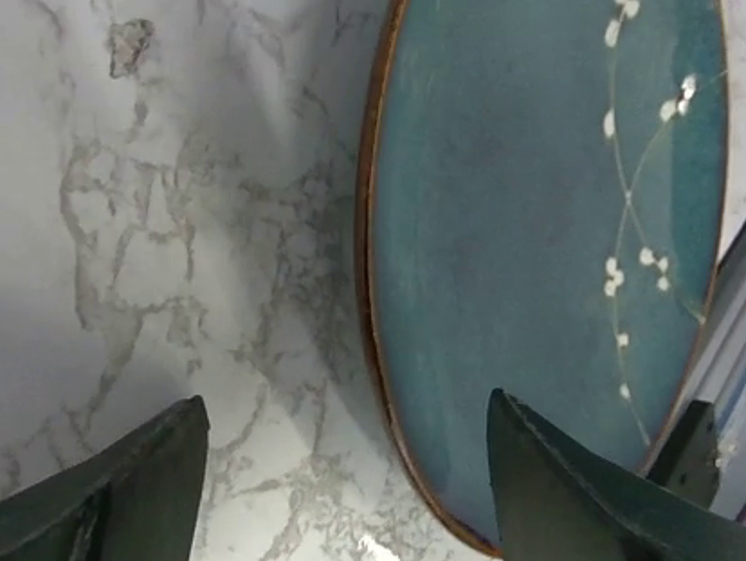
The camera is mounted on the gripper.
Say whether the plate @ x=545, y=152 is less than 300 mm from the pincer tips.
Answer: yes
